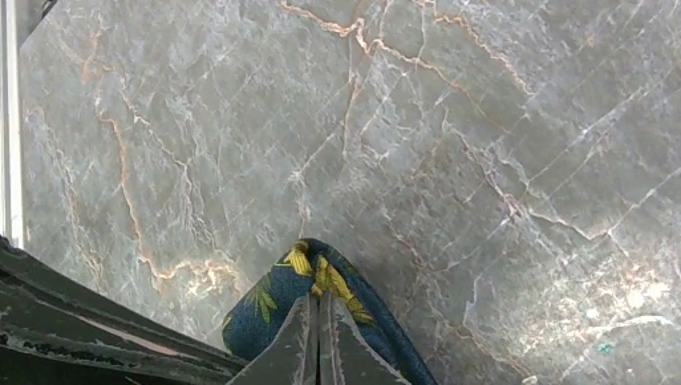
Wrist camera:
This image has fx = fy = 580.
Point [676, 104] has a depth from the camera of 13.3 cm.
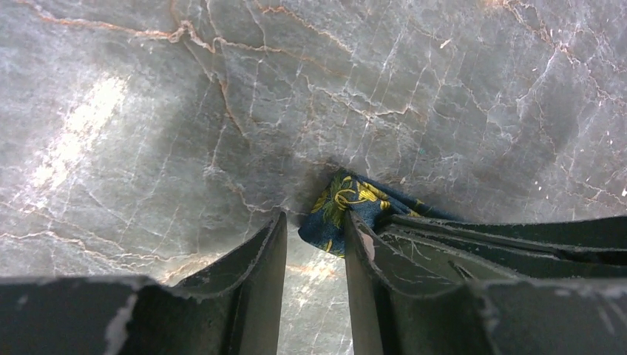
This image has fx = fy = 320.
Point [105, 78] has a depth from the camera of 11.0 cm.
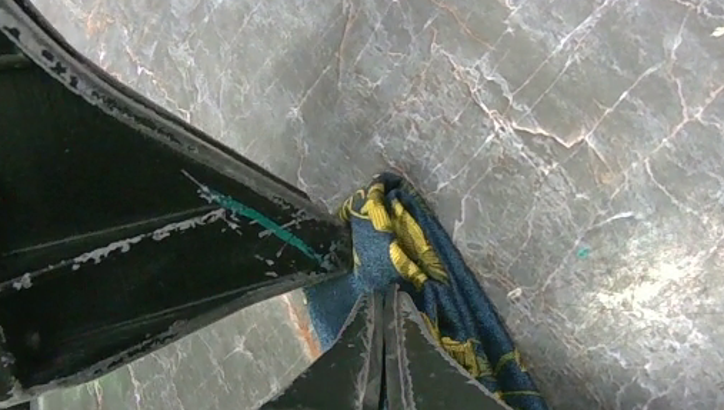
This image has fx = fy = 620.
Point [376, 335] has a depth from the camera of 11.3 cm.
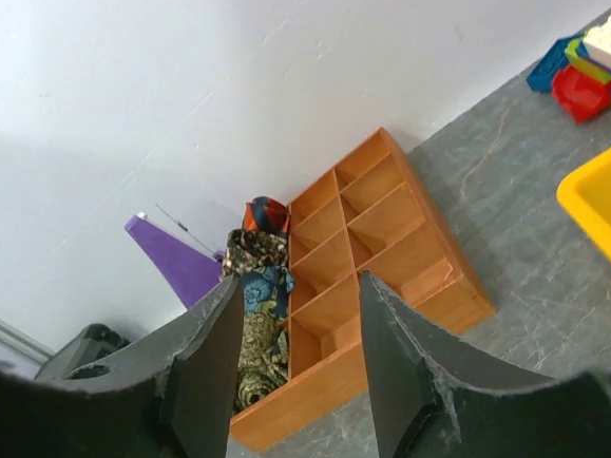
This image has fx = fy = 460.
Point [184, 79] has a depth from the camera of 62.1 cm.
